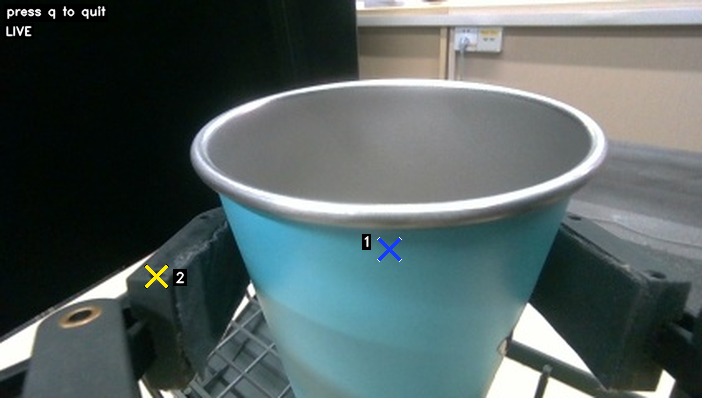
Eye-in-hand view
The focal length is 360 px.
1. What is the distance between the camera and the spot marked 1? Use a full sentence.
Seen from the camera, the spot marked 1 lies at a depth of 2 inches.
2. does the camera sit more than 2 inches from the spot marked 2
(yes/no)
Yes.
